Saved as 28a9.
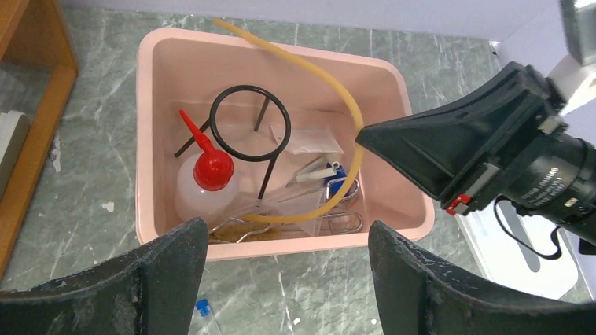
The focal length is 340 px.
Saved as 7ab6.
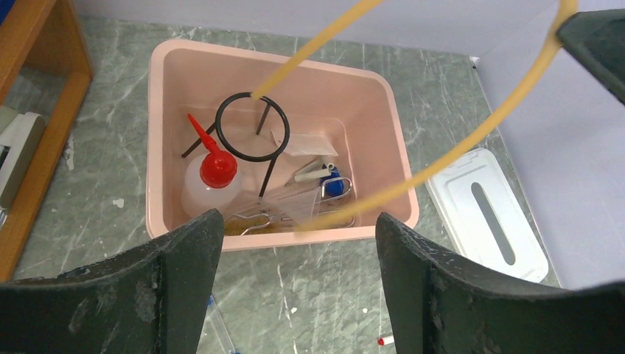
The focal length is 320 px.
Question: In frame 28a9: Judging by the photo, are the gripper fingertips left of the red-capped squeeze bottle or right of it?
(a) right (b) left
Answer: (a)

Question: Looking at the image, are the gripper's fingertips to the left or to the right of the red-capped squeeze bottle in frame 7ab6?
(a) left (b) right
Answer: (b)

